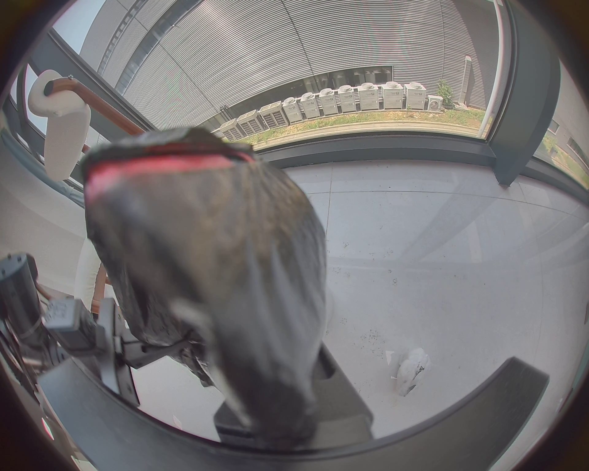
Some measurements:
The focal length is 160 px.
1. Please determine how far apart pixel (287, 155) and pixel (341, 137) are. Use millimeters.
About 219 mm
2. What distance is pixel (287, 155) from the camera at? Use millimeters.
About 589 mm
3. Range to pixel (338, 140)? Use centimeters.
About 52.5 cm
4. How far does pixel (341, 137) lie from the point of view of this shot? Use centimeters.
About 52.8 cm
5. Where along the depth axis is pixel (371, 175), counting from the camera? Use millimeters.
About 489 mm
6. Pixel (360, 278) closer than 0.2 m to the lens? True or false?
False
